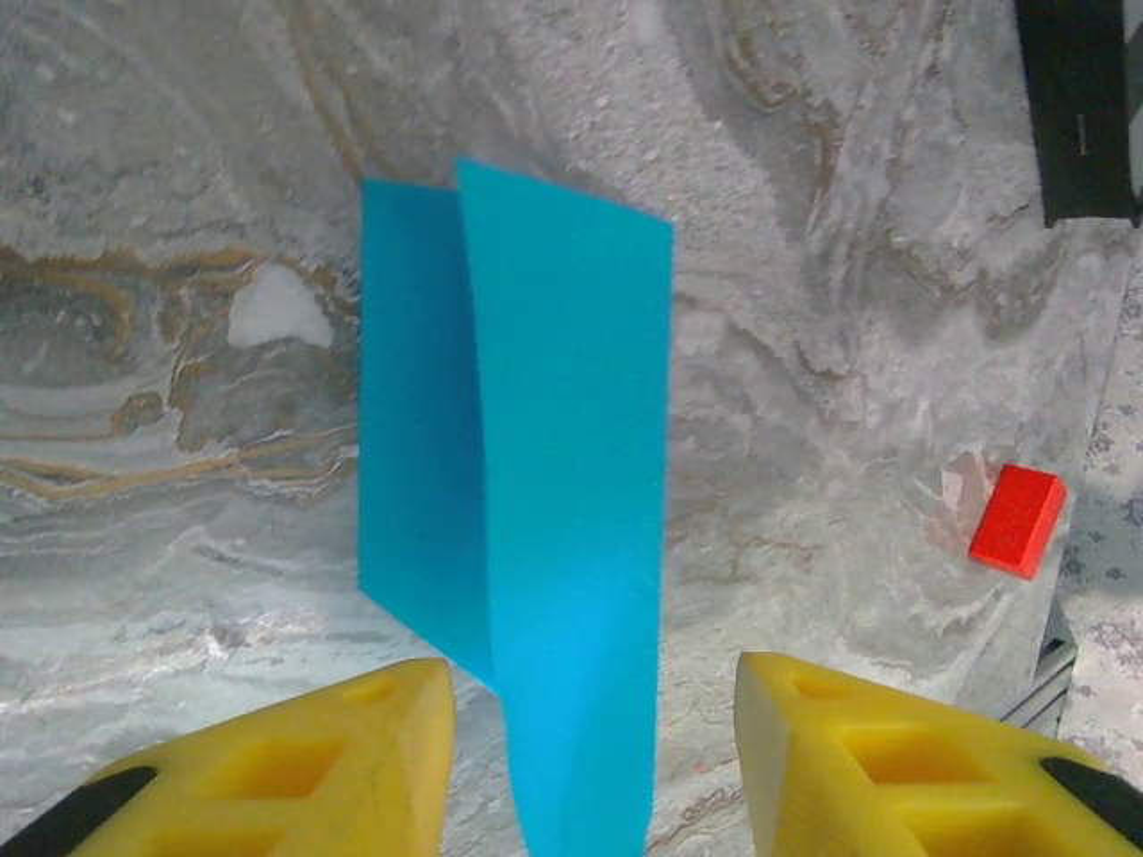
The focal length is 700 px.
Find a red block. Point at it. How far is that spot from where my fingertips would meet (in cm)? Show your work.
Where the fingertips would meet: at (590, 693), depth ~ 9.3 cm
Red block: at (1020, 522), depth ~ 40.8 cm
Forward = object depth - fingertip depth = 40.8 - 9.3 = 31.5 cm
Right of the fingertips ~ 25.7 cm
Down from the fingertips ~ 1.9 cm
Total distance = sqrt(forward**2 + right**2 + down**2) = sqrt(31.5**2 + 25.7**2 + 1.9**2) = 40.7 cm
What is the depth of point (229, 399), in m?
0.147
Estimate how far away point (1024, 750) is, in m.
0.064
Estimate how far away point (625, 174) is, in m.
0.199
